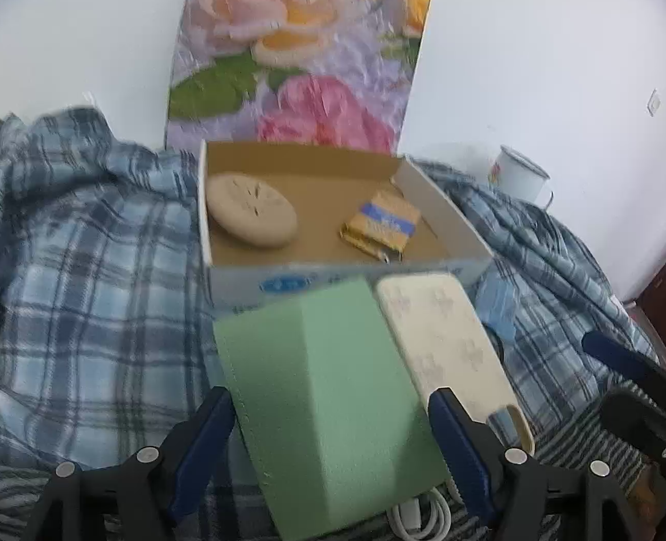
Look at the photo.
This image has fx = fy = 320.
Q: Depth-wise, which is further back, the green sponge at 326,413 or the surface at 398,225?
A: the surface at 398,225
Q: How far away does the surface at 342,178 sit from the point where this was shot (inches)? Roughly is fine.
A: 14 inches
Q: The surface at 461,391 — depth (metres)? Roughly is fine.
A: 0.16 metres
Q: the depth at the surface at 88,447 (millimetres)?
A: 104 millimetres
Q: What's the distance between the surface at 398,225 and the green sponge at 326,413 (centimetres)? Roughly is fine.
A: 21 centimetres
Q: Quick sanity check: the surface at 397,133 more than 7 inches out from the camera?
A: yes
